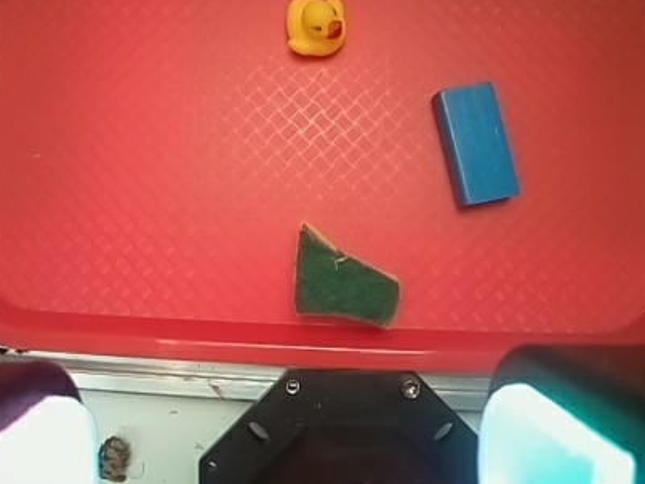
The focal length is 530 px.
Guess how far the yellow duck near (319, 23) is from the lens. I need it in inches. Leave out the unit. 10.5
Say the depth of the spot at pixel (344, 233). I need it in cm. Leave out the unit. 27.8
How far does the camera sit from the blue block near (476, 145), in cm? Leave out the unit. 27.1
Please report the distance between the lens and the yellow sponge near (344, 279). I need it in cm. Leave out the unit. 25.0
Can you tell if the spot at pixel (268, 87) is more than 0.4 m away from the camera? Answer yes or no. no
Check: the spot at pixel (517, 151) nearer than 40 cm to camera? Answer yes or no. yes
